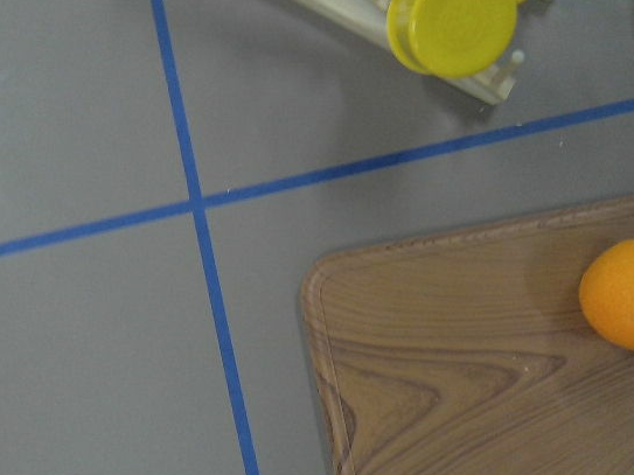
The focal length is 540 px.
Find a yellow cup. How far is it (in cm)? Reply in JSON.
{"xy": [453, 8], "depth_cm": 33.7}
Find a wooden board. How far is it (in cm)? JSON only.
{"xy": [474, 397], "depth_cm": 39.6}
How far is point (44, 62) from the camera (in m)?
0.457
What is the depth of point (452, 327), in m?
0.403
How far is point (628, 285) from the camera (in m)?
0.356
